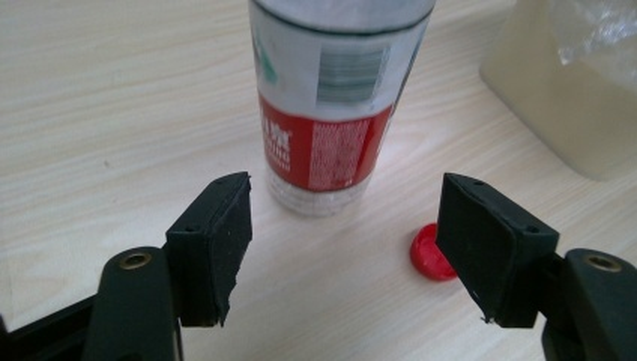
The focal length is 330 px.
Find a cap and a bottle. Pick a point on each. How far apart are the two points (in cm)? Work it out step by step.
Cap: at (428, 254), depth ≈ 19.2 cm
Bottle: at (331, 113), depth ≈ 12.0 cm
Offset across the image ≈ 9.1 cm
Depth offset = 19.2 − 12.0 = 7.2 cm
Total distance = √(offset across the image² + depth offset²) = √(9.1² + 7.2²) = 11.6 cm
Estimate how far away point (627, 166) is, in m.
0.22
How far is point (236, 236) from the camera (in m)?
0.09
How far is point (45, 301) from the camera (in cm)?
16.2
